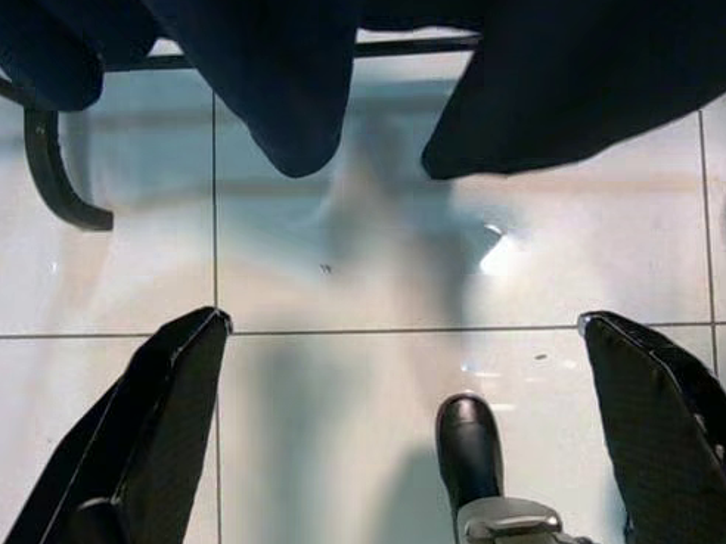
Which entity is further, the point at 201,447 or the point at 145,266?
the point at 145,266

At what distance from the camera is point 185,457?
0.09 meters

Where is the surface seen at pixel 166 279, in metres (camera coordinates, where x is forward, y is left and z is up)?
(0.700, 0.229, -0.008)

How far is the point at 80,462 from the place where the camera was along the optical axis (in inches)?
2.86

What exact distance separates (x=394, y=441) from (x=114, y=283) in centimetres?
37.2

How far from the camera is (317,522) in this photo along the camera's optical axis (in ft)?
2.21

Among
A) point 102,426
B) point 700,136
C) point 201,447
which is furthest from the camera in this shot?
point 700,136

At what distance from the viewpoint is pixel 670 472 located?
8.5 centimetres

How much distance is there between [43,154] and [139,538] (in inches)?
23.25

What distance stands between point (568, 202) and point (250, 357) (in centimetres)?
39.7

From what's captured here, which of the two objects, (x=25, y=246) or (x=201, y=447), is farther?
(x=25, y=246)

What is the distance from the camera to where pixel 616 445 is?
10.4 cm

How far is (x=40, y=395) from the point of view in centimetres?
71.2

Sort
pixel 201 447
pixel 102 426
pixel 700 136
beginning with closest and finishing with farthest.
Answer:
pixel 102 426
pixel 201 447
pixel 700 136

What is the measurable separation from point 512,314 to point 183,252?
1.249 ft

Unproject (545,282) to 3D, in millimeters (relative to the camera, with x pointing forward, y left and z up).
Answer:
(652, -199, -11)

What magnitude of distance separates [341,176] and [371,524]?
1.280ft

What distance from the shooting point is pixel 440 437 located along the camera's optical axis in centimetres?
64.9

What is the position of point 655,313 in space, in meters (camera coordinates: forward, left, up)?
(0.635, -0.312, -0.044)

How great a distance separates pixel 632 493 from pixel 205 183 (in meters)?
0.66

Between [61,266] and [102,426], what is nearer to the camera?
[102,426]

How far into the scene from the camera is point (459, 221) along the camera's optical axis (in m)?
0.67

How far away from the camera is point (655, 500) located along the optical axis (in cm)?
8.8
